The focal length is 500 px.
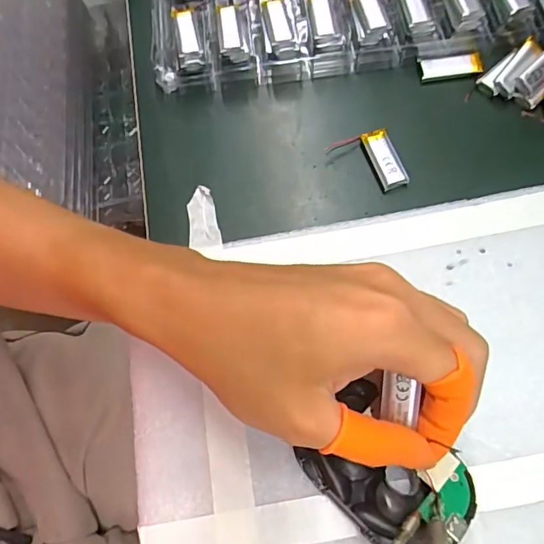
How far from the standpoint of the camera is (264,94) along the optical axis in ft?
1.130

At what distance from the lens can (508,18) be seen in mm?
327

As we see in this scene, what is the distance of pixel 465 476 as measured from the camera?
22.5cm

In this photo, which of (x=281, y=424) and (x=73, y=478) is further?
(x=73, y=478)

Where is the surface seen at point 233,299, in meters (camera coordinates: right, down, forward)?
(-0.015, 0.011, 0.193)

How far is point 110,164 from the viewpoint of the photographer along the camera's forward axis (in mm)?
591

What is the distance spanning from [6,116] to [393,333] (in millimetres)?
517

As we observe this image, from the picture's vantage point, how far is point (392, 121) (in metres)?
0.332

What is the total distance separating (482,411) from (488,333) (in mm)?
40

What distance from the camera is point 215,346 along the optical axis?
18.8 centimetres

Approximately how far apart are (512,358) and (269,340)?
0.143 metres

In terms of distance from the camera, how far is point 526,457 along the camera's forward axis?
0.773 feet

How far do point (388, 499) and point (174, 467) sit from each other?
101 millimetres

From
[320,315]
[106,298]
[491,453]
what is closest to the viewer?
[320,315]

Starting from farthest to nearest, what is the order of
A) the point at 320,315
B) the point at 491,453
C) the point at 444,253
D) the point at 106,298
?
the point at 444,253 → the point at 491,453 → the point at 106,298 → the point at 320,315

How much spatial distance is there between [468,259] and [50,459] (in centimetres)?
31.0

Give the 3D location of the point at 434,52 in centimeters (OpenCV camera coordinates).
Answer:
(10.7, -14.5, 33.2)

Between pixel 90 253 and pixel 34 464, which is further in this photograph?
pixel 34 464

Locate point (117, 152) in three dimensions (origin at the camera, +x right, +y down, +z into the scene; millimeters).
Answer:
(-179, -138, 581)

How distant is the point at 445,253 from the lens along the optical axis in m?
0.277

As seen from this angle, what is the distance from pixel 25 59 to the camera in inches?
22.92

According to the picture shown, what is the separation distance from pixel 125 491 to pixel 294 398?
0.795ft

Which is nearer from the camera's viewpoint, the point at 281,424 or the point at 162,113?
the point at 281,424
